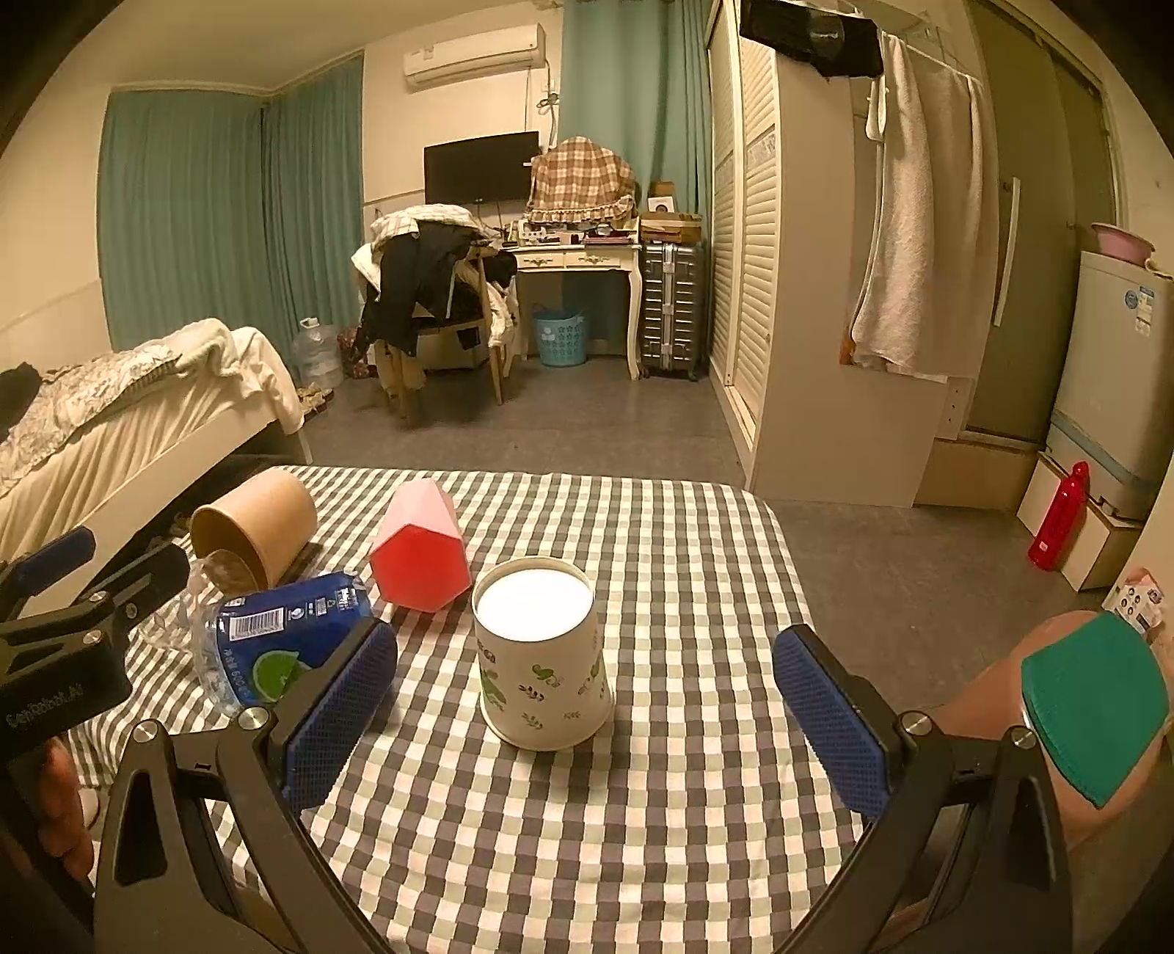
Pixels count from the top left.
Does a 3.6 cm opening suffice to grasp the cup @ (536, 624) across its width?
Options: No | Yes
No
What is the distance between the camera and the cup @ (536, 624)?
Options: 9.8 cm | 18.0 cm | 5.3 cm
18.0 cm
